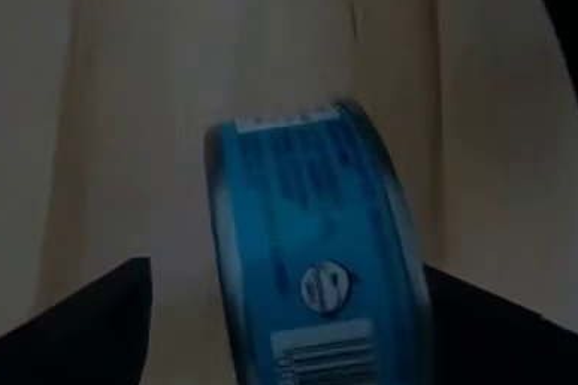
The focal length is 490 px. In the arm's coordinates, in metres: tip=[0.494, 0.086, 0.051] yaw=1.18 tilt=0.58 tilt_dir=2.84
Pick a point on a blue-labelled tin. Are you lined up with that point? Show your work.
Blue-labelled tin: at (312, 282)
Going straight down, the gripper lands at: (272, 277)
Gap right in the picture ≈ 0.005 m
Gap up in the picture ≈ -0.002 m
Picture right, in the arm's axes = (cos(yaw), sin(yaw)) = (cos(1.18), sin(1.18)) = (0.381, 0.925)
Picture up, in the arm's axes = (-sin(yaw), cos(yaw)) = (-0.925, 0.381)
Move = gap right * picture right + gap up * picture up = 0.005 * (0.381, 0.925) + (-0.002) * (-0.925, 0.381) = (0.004, 0.004) m
Target = tip + move = (0.494, 0.086) + (0.004, 0.004) = (0.498, 0.090) m
Distance to move = sqrt(0.004^2 + 0.004^2) = 0.006 m
Lined up (within 0.02 m)? 0.006 < 0.02, so yes
